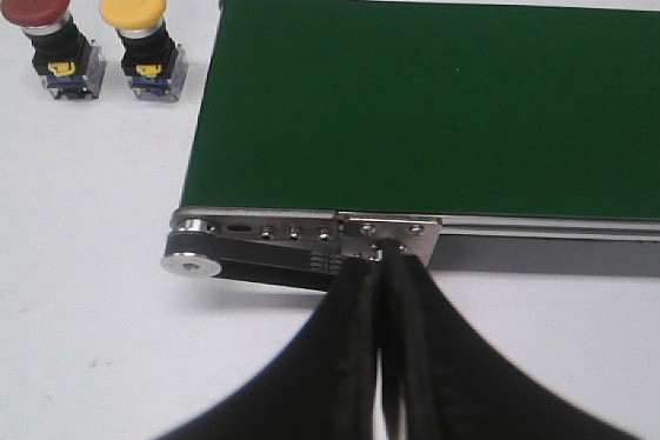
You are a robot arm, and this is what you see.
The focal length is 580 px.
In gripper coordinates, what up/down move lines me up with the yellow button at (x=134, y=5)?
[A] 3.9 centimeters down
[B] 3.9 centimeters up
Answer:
[B] 3.9 centimeters up
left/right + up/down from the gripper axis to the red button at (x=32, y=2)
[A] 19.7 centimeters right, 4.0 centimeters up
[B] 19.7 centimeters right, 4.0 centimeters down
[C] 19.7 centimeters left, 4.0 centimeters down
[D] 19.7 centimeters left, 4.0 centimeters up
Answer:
[D] 19.7 centimeters left, 4.0 centimeters up
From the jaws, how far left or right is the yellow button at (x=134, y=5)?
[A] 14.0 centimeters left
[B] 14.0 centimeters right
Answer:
[A] 14.0 centimeters left
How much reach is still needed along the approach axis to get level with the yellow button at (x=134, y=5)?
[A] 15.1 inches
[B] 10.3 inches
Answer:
[B] 10.3 inches
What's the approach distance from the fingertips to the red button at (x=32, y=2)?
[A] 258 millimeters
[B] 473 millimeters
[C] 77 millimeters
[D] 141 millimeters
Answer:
[A] 258 millimeters
